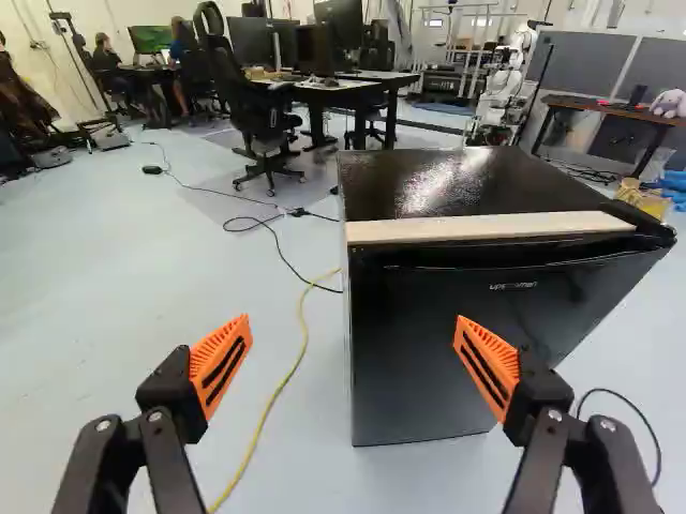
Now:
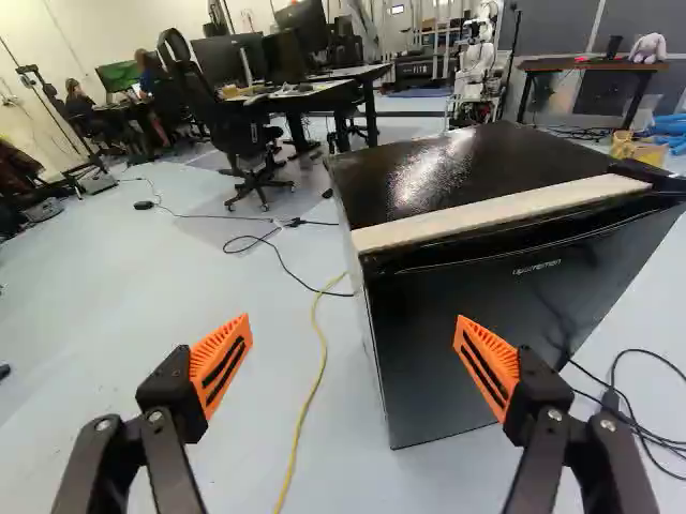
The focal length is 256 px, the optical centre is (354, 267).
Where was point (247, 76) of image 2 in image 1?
[276, 61]
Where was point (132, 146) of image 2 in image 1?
[151, 110]
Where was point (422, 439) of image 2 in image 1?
[385, 440]
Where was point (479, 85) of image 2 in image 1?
[501, 110]
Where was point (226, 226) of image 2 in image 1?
[230, 204]
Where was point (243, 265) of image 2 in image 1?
[240, 245]
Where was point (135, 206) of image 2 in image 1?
[144, 169]
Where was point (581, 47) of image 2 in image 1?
[606, 91]
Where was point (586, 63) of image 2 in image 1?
[608, 107]
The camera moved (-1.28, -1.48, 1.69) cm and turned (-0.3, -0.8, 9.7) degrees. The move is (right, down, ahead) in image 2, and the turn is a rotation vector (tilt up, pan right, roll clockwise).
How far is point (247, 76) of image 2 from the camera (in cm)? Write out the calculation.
Same point in image 1: (276, 61)
Lens distortion: small
Corrected for the turn = (276, 61) rotated by (0.3, 0.8, -9.7) degrees = (246, 76)
Disparity in x = 246 - 247 = -1 px, too small to triangulate
Depth by eye ≈ 204.9 cm
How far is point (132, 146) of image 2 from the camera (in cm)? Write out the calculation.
Same point in image 1: (151, 110)
Lens distortion: small
Corrected for the turn = (151, 110) rotated by (0.3, 0.8, -9.7) degrees = (133, 146)
Disparity in x = 133 - 132 = 1 px, too small to triangulate
Depth by eye ≈ 418.9 cm
